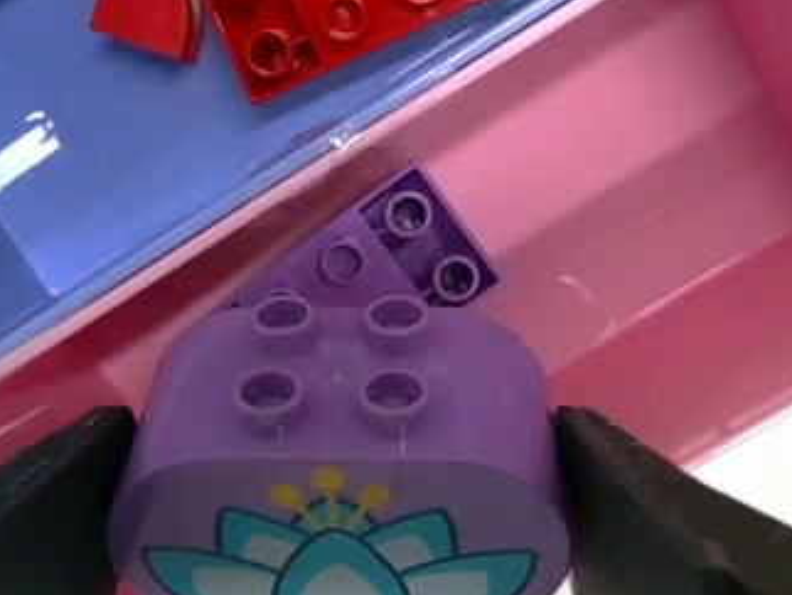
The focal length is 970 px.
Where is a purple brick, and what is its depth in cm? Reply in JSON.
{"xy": [345, 465], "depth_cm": 12.2}
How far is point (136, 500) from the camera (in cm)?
12.9
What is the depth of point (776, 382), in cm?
15.7
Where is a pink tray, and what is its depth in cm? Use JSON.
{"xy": [739, 178], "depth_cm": 20.9}
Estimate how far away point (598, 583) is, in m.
0.126
